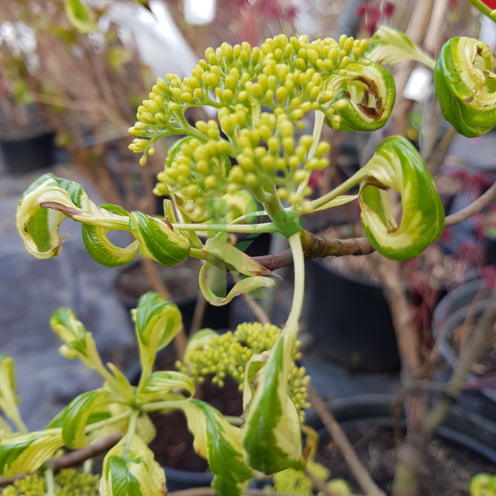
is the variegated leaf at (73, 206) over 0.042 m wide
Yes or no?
no
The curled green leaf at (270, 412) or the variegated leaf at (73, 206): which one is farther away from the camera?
Of the curled green leaf at (270, 412) and the variegated leaf at (73, 206), the more distant from the viewpoint is the variegated leaf.
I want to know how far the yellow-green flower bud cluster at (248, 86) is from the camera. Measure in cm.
The yellow-green flower bud cluster at (248, 86) is at a depth of 17.3 cm.
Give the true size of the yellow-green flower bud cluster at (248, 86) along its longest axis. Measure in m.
In real life, the yellow-green flower bud cluster at (248, 86) is about 0.073 m long.
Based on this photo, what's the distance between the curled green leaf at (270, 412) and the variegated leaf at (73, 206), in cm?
A straight line from the curled green leaf at (270, 412) to the variegated leaf at (73, 206) would be 8.7 cm long.
